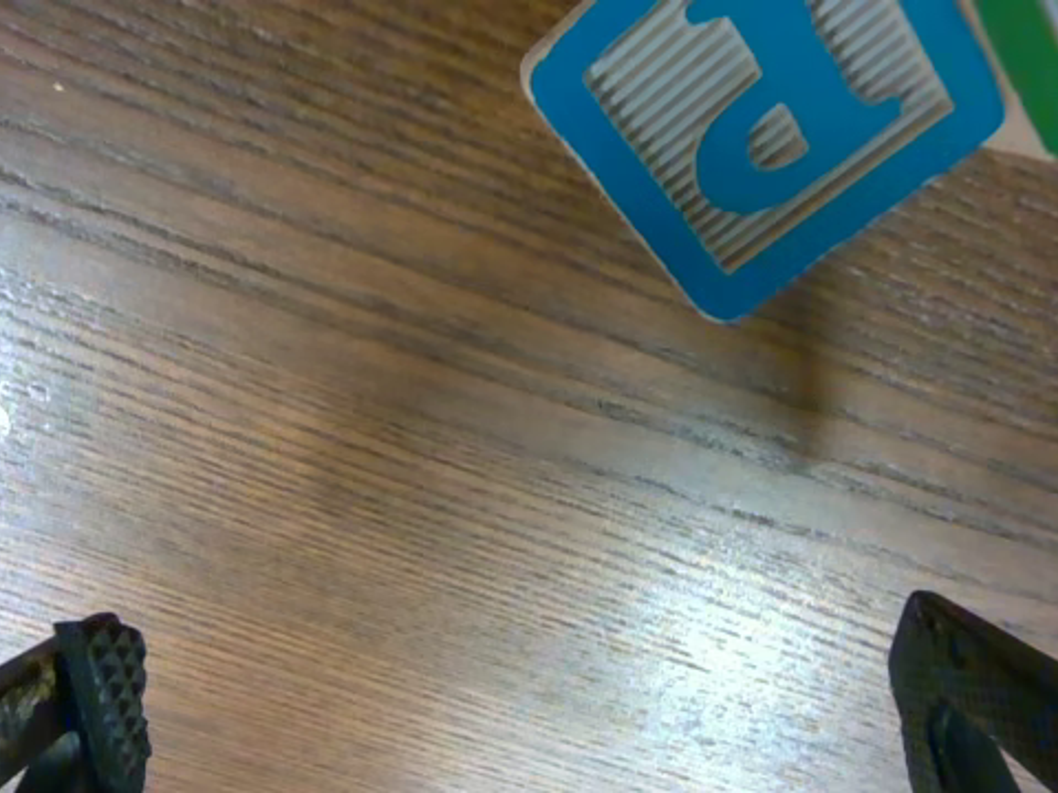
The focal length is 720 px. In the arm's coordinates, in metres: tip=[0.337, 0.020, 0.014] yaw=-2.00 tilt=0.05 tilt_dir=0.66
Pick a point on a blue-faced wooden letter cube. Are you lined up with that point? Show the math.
Blue-faced wooden letter cube: at (754, 117)
Going straight down, the gripper lands at: (497, 542)
Gap right in the picture ~ 0.022 m
Gap up in the picture ~ 0.066 m
Picture right, in the arm's axes = (cos(yaw), sin(yaw)) = (cos(-2.00), sin(-2.00)) = (-0.416, -0.909)
Picture up, in the arm's axes = (-sin(yaw), cos(yaw)) = (0.909, -0.416)
Move = gap right * picture right + gap up * picture up = 0.022 * (-0.416, -0.909) + 0.066 * (0.909, -0.416) = (0.051, -0.047) m
New position = tip + move = (0.337, 0.020) + (0.051, -0.047) = (0.388, -0.027) m
Distance to move = sqrt(0.051**2 + (-0.047)**2) = 0.069 m
Lined up (within 0.02 m)? 0.069 >= 0.02, so no
